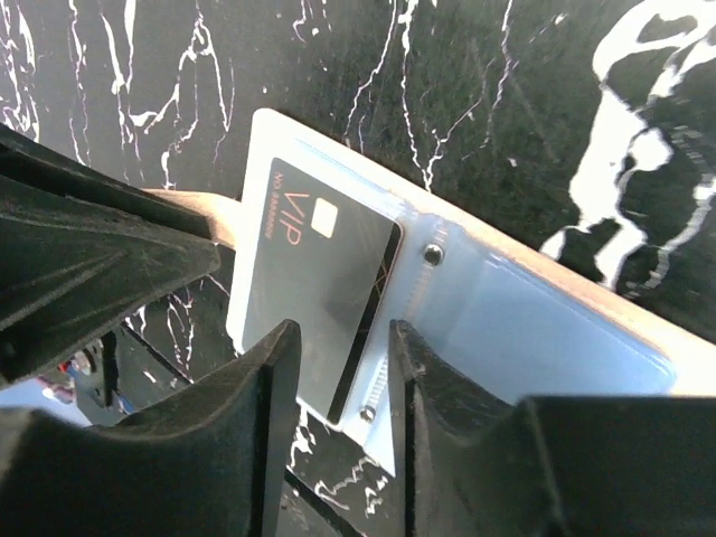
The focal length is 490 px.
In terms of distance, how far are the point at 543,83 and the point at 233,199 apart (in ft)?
0.412

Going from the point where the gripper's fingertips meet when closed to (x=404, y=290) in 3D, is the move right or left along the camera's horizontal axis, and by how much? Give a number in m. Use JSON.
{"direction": "right", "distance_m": 0.019}

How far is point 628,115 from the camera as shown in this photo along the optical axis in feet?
0.349

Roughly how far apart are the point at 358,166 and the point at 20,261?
0.345 feet

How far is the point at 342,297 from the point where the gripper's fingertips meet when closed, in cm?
1.4

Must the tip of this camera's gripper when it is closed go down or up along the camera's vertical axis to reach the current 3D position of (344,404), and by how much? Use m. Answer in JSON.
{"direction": "down", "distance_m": 0.030}

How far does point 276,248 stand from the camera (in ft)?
0.569

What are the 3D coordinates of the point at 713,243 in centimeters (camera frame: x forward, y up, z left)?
(10.3, 0.5, -7.7)

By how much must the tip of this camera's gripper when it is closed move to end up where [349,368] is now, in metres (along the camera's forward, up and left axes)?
(0.019, -0.016, -0.002)

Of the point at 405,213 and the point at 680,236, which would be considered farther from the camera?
the point at 405,213

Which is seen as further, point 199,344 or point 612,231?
point 199,344

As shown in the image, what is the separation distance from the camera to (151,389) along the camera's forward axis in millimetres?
304

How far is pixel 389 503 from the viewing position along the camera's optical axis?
193 mm

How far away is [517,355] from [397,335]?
0.107 ft

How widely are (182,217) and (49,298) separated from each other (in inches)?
2.12

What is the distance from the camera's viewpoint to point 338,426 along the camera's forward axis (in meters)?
0.181

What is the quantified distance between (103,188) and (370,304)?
9.8 centimetres

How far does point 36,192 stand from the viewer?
0.453ft

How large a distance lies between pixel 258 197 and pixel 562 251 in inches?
4.02

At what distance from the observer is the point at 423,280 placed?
141 mm

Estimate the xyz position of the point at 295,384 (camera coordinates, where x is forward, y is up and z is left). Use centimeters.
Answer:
(14.7, -3.5, 1.9)

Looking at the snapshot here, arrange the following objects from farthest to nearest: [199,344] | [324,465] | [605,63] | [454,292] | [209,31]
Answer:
[199,344] → [324,465] → [209,31] → [454,292] → [605,63]

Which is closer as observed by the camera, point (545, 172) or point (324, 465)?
point (545, 172)

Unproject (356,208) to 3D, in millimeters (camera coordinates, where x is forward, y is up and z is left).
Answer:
(148, 18, 0)

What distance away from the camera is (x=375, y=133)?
0.482 ft

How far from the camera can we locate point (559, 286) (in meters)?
0.120

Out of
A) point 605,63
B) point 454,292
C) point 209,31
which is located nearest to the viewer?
point 605,63
